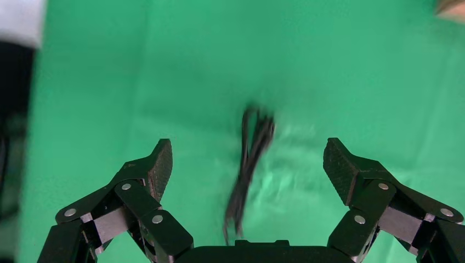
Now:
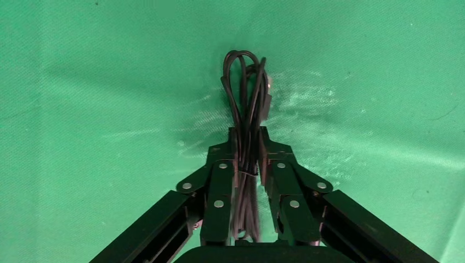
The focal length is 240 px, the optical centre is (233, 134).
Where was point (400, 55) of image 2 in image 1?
[348, 101]
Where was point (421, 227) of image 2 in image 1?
hidden
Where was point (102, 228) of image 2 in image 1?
hidden
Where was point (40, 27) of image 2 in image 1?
[133, 86]
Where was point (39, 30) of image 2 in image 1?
[132, 88]
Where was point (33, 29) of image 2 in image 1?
[129, 87]
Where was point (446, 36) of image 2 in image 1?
[375, 90]
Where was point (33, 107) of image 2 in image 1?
[123, 132]
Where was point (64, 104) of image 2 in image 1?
[142, 130]
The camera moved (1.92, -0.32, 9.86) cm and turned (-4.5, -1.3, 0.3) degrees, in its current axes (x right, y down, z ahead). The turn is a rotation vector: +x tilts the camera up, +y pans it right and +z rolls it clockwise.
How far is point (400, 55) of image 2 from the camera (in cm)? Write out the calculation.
In image 1: (348, 101)
Lens distortion: small
Without the rotation = (348, 101) rotated by (4.5, 1.3, -0.3) degrees = (356, 80)
Parallax in x = 356 - 400 = -44 px
Pixels from centre = 356 - 233 = 123 px
Depth = (focal length * move right - pixels from centre * move ahead) / parallax = (240 * 1.92 - 123 * 9.86) / (-44) = (460.8 - 1212.78) / (-44) = -751.98 / (-44) = 17.1 cm
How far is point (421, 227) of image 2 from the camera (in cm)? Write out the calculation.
In image 1: hidden, so can't triangulate
Depth by eye ≈ 20.7 cm
